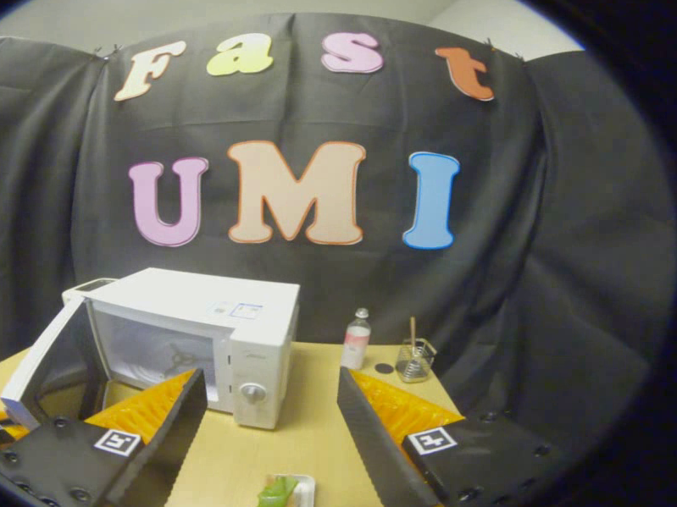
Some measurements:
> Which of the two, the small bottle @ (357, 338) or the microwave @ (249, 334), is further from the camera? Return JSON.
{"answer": "small bottle"}
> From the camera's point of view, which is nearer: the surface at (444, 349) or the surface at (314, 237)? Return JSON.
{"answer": "surface at (314, 237)"}
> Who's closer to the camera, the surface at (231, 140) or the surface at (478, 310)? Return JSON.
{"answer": "surface at (231, 140)"}
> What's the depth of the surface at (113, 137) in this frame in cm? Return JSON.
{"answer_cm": 62.2}
